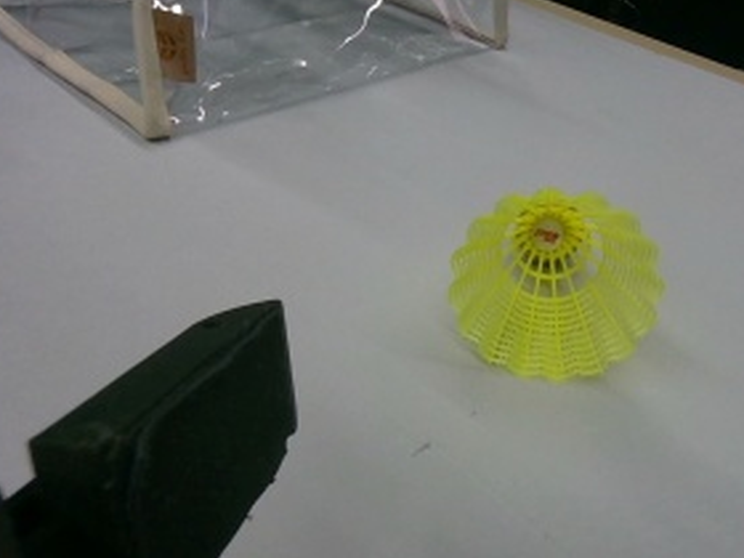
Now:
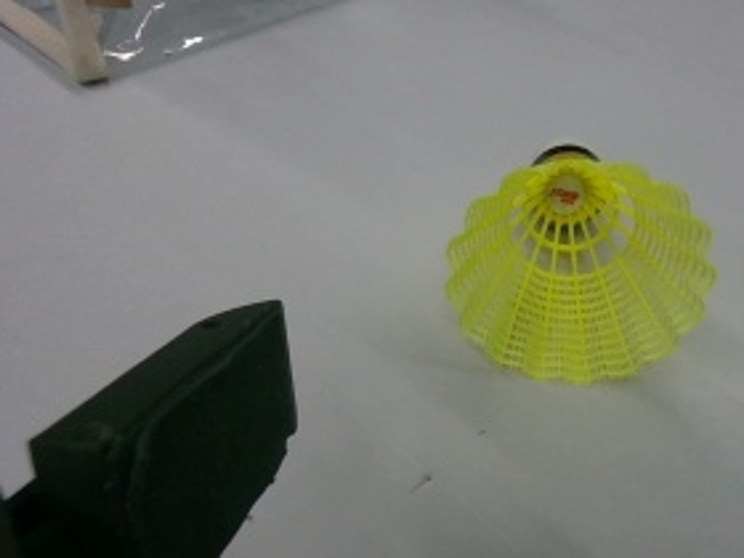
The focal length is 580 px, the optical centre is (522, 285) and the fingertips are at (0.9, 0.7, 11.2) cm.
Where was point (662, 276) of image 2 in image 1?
[624, 293]
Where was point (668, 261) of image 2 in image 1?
[628, 280]
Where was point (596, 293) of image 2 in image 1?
[571, 312]
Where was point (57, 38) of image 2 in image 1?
[131, 104]
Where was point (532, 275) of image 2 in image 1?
[519, 295]
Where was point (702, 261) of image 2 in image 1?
[653, 275]
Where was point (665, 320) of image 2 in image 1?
[626, 327]
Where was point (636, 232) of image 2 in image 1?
[604, 261]
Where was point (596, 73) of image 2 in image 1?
[574, 139]
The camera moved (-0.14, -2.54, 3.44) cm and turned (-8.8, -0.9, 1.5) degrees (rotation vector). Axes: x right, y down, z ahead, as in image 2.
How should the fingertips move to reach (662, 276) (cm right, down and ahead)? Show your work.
Same point in image 1: (624, 293)
Lens distortion: small
With the camera's turn undone = (624, 293) rotated by (8.8, 0.9, -1.5) degrees = (634, 200)
Disparity in y = 200 - 276 = -76 px
Pixels from centre = 200 - 285 = -85 px
Depth = (focal length * move down - pixels from centre * move ahead) / disparity = (580 * (-2.54) - (-85) * 3.44) / (-76) = (-1473.2 - (-292.4)) / (-76) = -1180.8 / (-76) = 15.5 cm
Right of the camera = (x - centre x) * depth / focal length = (662 - 522) * 15.5 / 580 = 3.7 cm
Down from the camera = (y - centre y) * depth / focal length = (276 - 285) * 15.5 / 580 = -0.2 cm
From the fingertips = (right, down, depth) - fingertips = (3.7, -0.2, 15.5) - (0.9, 0.7, 11.2) = (2.8, -0.9, 4.3) cm
Between the fingers? no
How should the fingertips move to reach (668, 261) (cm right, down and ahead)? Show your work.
Same point in image 1: (628, 280)
Lens distortion: small
With the camera's turn undone = (628, 280) rotated by (8.8, 0.9, -1.5) degrees = (638, 187)
Disparity in y = 187 - 261 = -74 px
Pixels from centre = 187 - 285 = -98 px
Depth = (focal length * move down - pixels from centre * move ahead) / disparity = (580 * (-2.54) - (-98) * 3.44) / (-74) = (-1473.2 - (-337.12)) / (-74) = -1136.08 / (-74) = 15.4 cm
Right of the camera = (x - centre x) * depth / focal length = (668 - 522) * 15.4 / 580 = 3.9 cm
Down from the camera = (y - centre y) * depth / focal length = (261 - 285) * 15.4 / 580 = -0.6 cm
From the fingertips = (right, down, depth) - fingertips = (3.9, -0.6, 15.4) - (0.9, 0.7, 11.2) = (3.0, -1.3, 4.2) cm
Between the fingers? no
